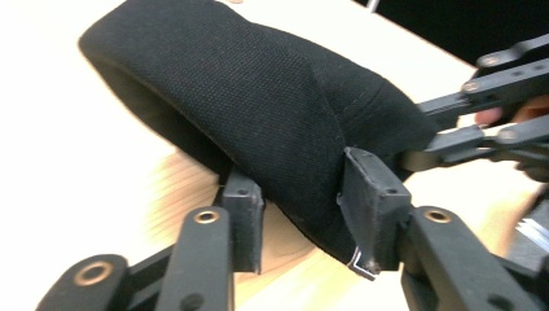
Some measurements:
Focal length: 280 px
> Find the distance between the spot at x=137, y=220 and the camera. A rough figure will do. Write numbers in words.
twenty centimetres
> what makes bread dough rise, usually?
yeast
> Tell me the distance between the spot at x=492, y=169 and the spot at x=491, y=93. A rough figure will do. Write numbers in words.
twenty centimetres
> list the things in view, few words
black fabric, dark gripper jaws, second gripper, light wood surface
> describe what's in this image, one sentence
A folded piece of black fabric is held between dark gripper jaws over a light wood surface, with a second set of dark gripper linkages reaching in from the right.
